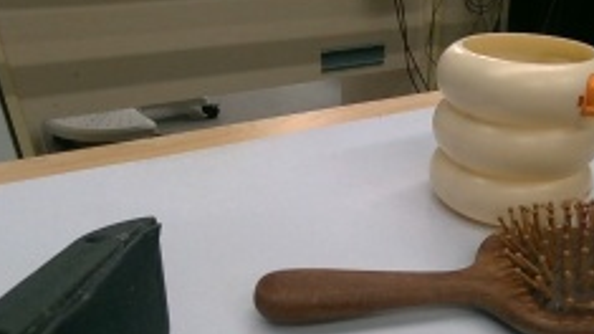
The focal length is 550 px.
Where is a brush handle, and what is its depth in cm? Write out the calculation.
Pixel: (304, 294)
Edge pixels: (256, 296), (481, 296)
Apparent size = 481 - 256 = 225 px
Physical size ≈ 10.2 cm
Depth = focal length × physical size / apparent size = 550 × 10.2 / 225 = 24.9 cm
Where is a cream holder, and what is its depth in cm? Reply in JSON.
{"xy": [527, 84], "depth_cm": 28.2}
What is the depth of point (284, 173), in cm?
39.2
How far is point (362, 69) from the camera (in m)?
1.642
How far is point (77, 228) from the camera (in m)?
0.321
